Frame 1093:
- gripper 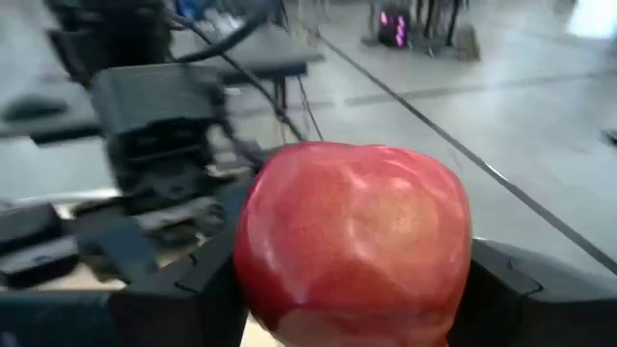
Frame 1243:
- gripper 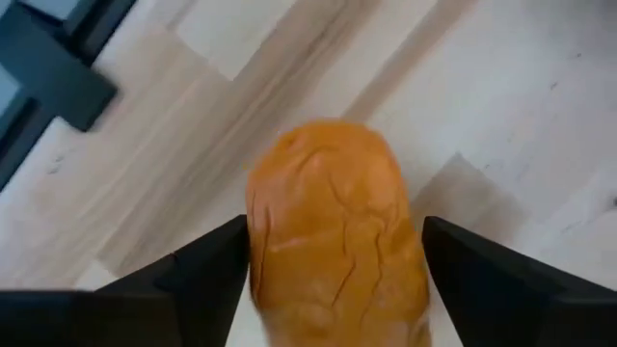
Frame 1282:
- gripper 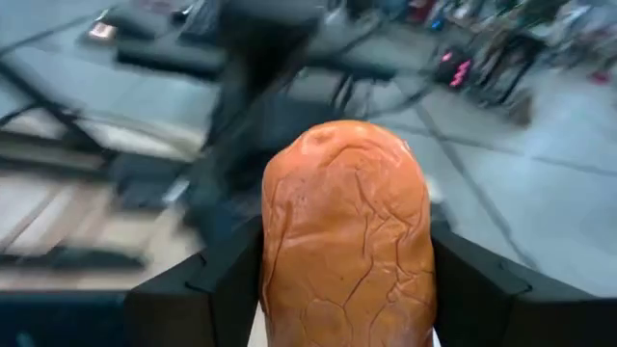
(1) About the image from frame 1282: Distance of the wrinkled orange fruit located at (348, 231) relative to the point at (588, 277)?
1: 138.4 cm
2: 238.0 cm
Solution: 2
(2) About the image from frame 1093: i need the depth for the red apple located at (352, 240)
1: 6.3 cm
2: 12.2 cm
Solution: 1
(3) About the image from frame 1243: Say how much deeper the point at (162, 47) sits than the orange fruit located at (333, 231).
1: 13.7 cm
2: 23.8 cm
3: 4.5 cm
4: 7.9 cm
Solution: 3
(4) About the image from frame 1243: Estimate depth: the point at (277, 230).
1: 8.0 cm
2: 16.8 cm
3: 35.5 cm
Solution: 1
